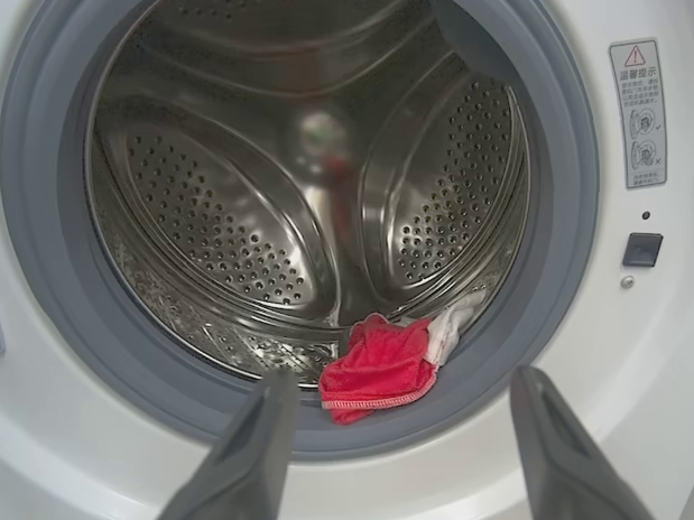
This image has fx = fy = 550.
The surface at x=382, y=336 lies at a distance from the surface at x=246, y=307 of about 33.3 cm.
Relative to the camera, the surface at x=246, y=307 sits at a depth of 73.1 cm.
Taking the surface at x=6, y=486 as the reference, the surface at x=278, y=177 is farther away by 32.4 cm.
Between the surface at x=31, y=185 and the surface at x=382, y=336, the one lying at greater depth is the surface at x=382, y=336.
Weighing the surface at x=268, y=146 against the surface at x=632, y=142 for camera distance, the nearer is the surface at x=632, y=142.
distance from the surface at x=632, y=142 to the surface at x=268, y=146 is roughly 44.4 cm
